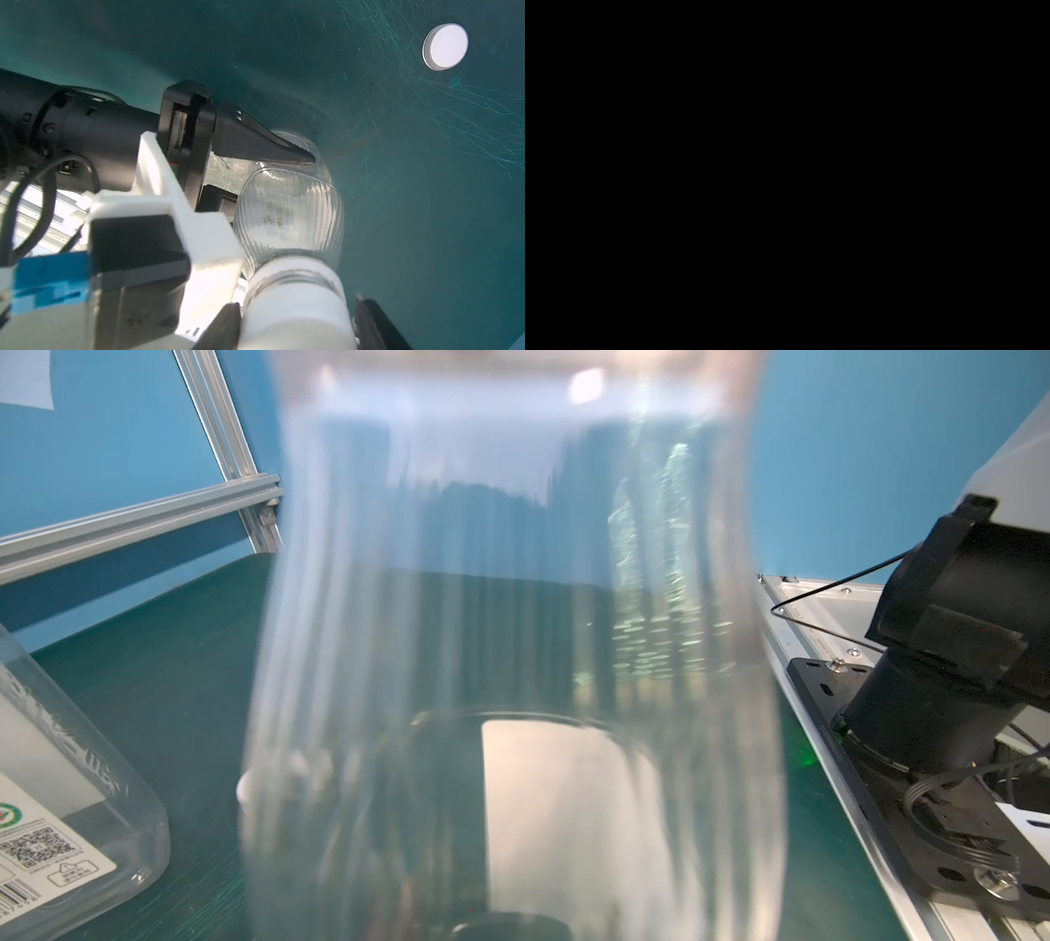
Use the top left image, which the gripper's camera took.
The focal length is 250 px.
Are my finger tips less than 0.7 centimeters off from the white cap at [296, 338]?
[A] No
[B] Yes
A

